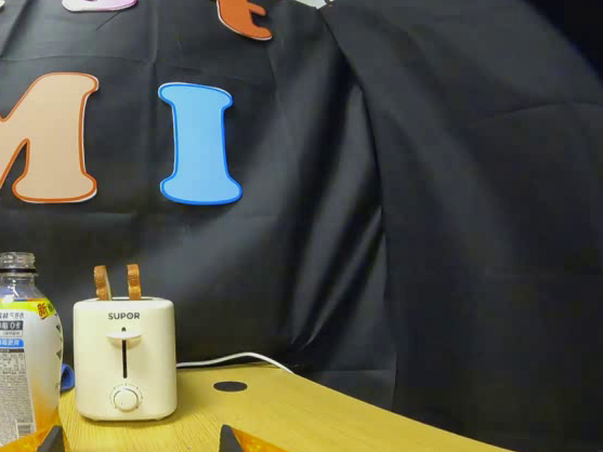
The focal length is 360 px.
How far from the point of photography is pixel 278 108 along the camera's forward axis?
0.811 m

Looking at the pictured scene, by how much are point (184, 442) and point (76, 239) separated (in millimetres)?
457

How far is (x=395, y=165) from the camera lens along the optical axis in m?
0.722

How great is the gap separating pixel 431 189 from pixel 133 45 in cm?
74.1

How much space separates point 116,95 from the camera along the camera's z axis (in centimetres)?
63.2

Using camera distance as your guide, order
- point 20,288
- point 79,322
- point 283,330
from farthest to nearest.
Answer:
point 283,330
point 79,322
point 20,288

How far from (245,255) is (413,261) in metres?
0.329

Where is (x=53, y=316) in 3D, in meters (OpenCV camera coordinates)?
(-0.154, 0.064, 0.172)

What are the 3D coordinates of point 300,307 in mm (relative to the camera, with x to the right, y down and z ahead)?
(3, 180, 683)

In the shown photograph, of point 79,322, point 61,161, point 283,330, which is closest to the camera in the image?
point 79,322

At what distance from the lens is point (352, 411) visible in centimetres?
40.8

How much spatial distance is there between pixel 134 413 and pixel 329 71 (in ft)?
2.997

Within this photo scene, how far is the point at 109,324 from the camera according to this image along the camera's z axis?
31.4 centimetres

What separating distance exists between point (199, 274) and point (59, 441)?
537mm

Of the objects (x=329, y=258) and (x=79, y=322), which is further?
(x=329, y=258)

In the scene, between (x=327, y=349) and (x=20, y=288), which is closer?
(x=20, y=288)

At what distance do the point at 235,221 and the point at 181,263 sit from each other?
0.141 metres

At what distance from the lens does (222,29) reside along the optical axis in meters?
0.838

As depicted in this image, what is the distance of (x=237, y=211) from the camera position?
0.678 meters

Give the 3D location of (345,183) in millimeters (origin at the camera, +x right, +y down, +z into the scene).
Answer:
(99, -102, 743)

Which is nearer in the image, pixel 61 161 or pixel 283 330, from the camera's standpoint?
pixel 61 161

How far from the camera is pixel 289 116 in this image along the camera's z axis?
31.28 inches

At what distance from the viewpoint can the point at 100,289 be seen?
39.9 centimetres
